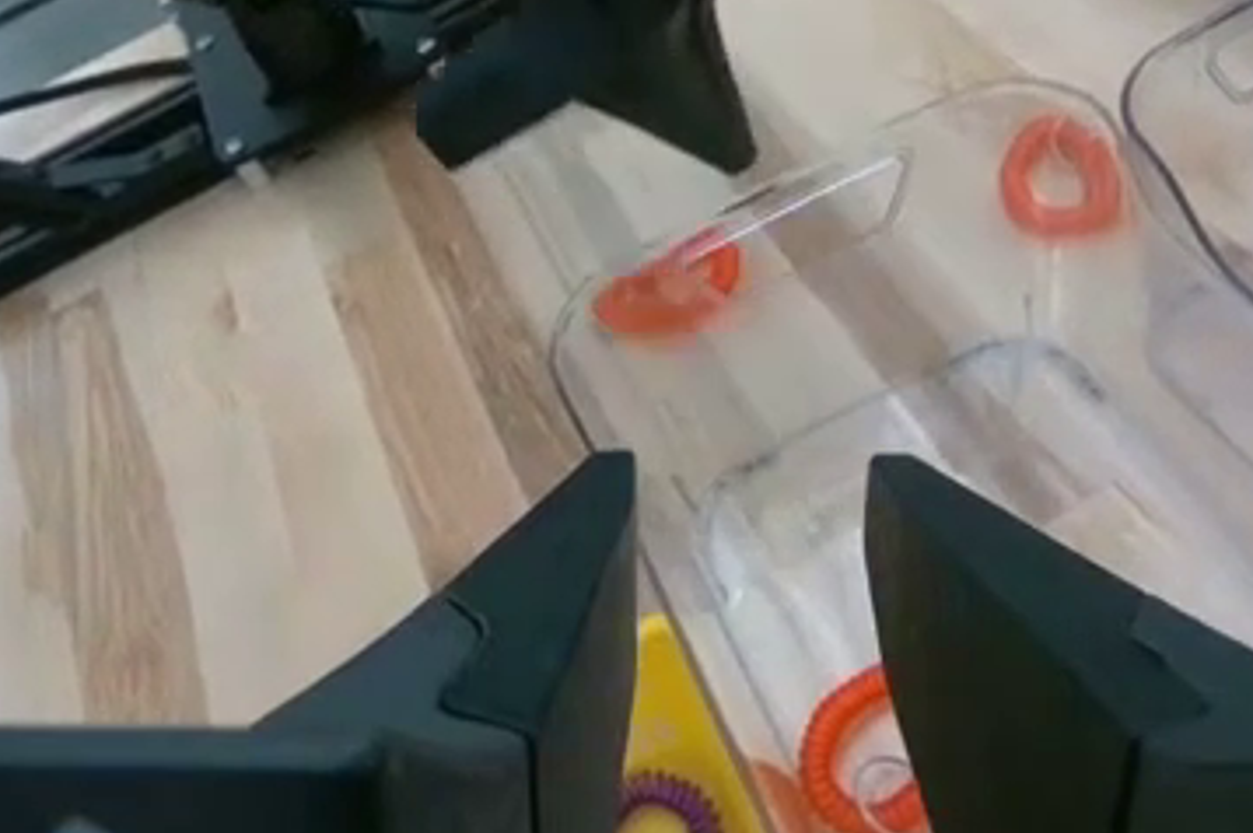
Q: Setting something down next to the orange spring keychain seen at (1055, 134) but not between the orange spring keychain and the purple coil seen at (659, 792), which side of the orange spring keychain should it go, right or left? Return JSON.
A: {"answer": "right"}
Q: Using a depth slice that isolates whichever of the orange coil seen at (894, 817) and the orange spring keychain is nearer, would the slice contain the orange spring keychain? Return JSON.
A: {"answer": "no"}
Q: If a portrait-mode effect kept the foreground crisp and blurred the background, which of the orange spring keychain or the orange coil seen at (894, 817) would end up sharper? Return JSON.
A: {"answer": "the orange coil"}
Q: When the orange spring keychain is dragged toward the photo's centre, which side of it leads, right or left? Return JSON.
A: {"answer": "left"}
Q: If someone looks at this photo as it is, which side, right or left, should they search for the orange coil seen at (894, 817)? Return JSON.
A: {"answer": "right"}
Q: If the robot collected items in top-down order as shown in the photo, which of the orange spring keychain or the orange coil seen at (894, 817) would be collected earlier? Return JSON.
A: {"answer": "the orange spring keychain"}
